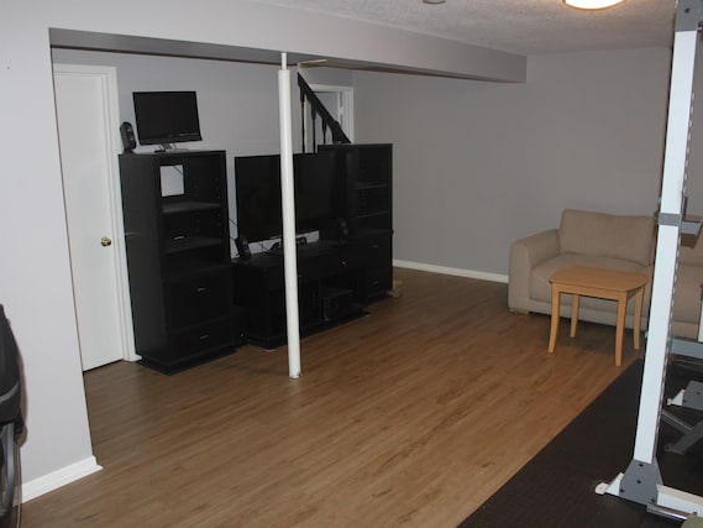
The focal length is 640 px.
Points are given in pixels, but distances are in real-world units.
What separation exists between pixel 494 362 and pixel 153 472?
2.44 meters

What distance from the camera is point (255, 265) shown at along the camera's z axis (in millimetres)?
4836

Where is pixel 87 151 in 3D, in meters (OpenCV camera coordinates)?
(-1.80, -0.77, 4.36)

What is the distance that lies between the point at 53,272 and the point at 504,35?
3.53 m

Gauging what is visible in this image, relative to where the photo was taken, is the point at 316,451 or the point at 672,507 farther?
the point at 316,451

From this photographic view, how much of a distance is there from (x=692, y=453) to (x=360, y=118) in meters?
5.40

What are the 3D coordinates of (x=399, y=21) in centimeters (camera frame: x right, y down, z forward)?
(31, -155, 408)

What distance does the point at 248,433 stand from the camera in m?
3.56

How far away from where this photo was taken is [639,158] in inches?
229

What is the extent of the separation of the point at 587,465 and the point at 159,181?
3.05 metres

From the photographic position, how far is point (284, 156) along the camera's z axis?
13.1 ft

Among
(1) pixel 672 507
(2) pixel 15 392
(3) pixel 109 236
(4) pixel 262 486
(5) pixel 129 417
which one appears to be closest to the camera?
(2) pixel 15 392

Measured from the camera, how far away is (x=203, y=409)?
3.86 m

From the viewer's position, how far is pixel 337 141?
5.89 m

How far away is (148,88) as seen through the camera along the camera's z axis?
4.59m

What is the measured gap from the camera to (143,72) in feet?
14.9

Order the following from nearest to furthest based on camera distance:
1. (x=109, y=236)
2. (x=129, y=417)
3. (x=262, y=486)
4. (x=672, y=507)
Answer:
(x=672, y=507) < (x=262, y=486) < (x=129, y=417) < (x=109, y=236)

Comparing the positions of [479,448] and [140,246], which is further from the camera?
[140,246]

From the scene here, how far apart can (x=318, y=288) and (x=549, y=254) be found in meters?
2.14

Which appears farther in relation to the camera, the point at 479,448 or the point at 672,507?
the point at 479,448

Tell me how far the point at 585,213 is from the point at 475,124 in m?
1.55

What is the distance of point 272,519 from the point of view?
2.77 meters

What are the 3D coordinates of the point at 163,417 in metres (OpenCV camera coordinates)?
(-1.11, 0.90, 3.77)
